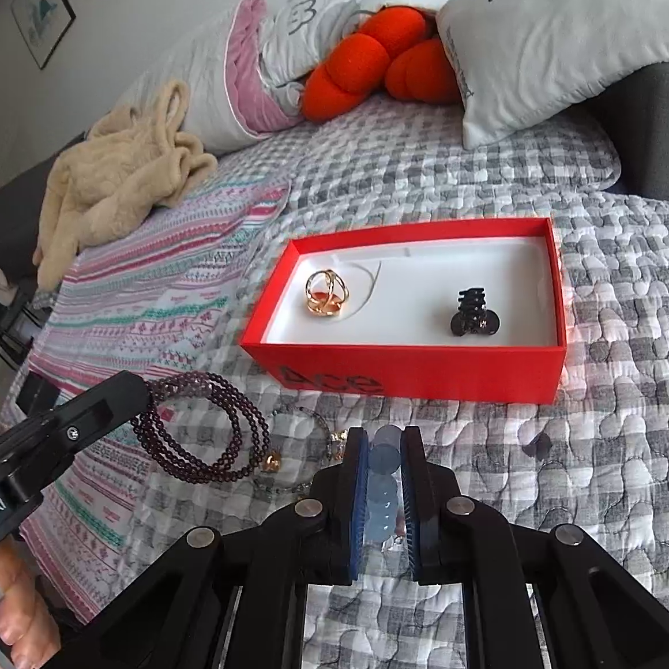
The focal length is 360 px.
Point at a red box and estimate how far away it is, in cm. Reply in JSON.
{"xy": [425, 371], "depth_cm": 18.1}
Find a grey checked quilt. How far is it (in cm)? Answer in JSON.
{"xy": [656, 420], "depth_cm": 15.4}
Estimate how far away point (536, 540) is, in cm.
6.5
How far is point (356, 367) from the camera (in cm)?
19.4
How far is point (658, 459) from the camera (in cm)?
14.3
